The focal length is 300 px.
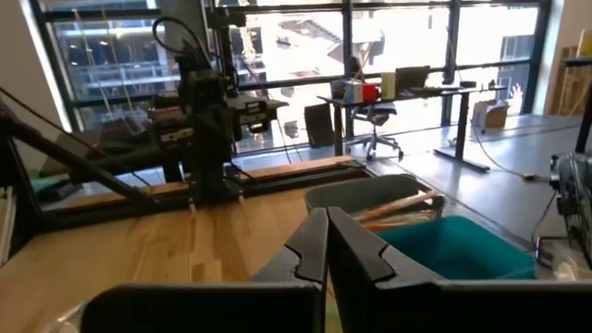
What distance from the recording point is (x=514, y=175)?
104.88 inches

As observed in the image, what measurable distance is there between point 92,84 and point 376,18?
10.659 ft

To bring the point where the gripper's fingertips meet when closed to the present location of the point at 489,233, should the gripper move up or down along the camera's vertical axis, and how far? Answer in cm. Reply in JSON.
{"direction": "down", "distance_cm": 6.8}

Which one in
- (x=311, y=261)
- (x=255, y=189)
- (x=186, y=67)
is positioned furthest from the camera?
(x=255, y=189)

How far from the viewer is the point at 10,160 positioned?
1.801 ft

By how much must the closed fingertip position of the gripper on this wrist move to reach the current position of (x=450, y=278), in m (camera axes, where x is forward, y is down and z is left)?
(0.294, 0.133, -0.189)

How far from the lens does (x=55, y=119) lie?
2862 mm

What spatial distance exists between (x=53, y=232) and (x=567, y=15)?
17.990ft

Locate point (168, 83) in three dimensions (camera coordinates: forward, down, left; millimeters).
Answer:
(3339, -927, 1494)

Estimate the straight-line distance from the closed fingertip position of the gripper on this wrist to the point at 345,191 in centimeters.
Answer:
44.3

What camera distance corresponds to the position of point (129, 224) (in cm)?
61.2

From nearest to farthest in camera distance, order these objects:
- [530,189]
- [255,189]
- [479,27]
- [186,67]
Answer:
[186,67] → [255,189] → [530,189] → [479,27]

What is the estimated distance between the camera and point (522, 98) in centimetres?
436.2

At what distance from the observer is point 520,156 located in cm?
304.0

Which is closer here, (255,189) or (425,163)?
(255,189)

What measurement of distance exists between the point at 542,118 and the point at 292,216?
5.323 m

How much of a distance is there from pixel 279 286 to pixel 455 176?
3.065m

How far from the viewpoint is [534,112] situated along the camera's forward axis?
4472mm

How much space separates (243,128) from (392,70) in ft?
6.975

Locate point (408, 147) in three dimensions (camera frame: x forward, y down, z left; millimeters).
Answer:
(3529, -224, -1247)

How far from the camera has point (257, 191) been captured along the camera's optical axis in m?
0.708

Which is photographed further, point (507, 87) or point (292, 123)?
point (507, 87)

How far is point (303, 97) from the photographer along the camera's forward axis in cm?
360.6

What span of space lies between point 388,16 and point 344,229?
4027mm

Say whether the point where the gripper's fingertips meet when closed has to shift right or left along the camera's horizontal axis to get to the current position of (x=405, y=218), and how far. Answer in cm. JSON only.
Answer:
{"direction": "right", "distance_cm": 14.7}

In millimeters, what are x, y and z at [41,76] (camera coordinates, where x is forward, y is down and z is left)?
(2733, -831, 2406)

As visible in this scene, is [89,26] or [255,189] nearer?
[255,189]
